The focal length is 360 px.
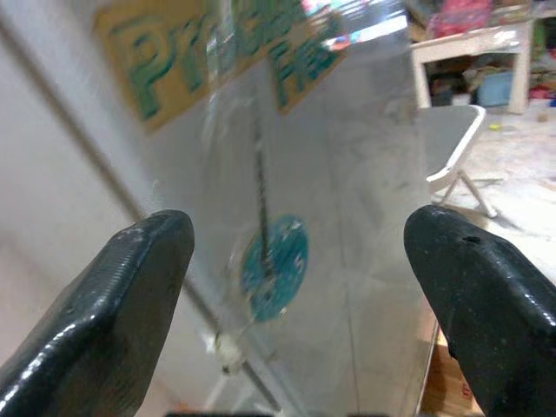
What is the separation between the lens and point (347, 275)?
343 mm

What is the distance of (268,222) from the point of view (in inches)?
9.22

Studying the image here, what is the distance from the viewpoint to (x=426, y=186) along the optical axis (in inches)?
24.06

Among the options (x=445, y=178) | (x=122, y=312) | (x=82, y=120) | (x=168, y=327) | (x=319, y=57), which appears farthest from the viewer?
(x=445, y=178)

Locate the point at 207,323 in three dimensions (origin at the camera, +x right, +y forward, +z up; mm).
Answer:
(-43, 209, -67)

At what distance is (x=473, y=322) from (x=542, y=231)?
1201mm

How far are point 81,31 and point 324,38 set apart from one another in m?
0.202

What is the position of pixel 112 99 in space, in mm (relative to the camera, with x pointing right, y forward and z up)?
(-67, 143, 44)

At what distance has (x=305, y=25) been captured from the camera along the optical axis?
0.262m

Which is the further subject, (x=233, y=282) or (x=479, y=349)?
(x=233, y=282)

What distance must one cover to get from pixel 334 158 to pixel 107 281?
0.260m

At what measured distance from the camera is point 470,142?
34.56 inches

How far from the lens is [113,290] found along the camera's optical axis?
0.060m

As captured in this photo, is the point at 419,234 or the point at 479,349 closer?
the point at 479,349

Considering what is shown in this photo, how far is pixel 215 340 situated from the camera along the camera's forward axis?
21.8 centimetres

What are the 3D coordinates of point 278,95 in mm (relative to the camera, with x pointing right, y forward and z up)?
(-1, 234, 75)

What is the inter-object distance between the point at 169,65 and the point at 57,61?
0.047 metres

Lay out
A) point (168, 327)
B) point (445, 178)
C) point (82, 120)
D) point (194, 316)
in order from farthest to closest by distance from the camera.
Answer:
point (445, 178), point (194, 316), point (82, 120), point (168, 327)

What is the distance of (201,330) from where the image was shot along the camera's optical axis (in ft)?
0.699

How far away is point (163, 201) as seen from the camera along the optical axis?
0.528ft

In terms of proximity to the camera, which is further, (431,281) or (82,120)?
(82,120)

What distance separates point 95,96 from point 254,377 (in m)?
0.205
